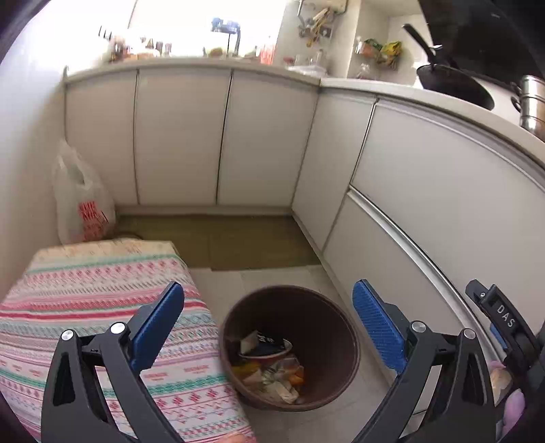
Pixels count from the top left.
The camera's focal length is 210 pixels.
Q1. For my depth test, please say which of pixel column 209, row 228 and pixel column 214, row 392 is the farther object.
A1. Pixel column 209, row 228

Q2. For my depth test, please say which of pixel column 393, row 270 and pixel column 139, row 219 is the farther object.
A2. Pixel column 139, row 219

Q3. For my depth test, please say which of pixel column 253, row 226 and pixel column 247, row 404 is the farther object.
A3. Pixel column 253, row 226

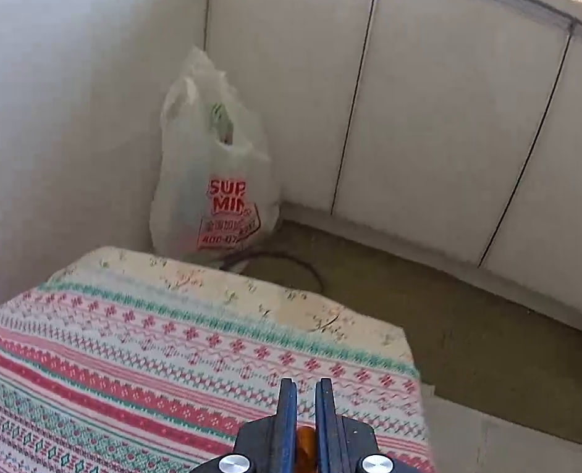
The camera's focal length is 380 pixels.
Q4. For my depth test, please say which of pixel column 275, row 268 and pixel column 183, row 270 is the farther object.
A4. Pixel column 275, row 268

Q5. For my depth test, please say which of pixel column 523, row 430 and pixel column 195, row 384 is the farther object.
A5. Pixel column 523, row 430

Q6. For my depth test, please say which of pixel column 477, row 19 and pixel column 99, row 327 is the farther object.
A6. Pixel column 477, row 19

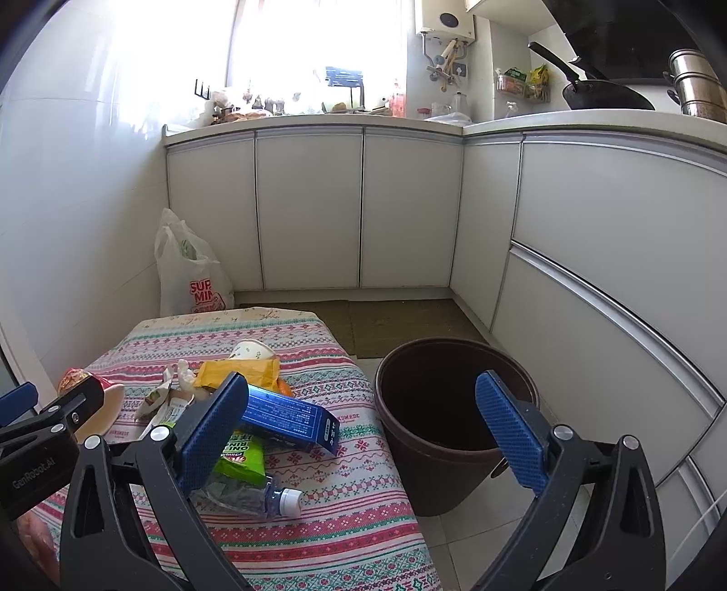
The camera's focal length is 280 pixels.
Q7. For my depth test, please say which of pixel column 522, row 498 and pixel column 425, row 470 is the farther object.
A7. Pixel column 522, row 498

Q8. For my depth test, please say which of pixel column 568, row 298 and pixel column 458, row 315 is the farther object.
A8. Pixel column 458, row 315

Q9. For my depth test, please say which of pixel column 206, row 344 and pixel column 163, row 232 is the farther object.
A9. Pixel column 163, row 232

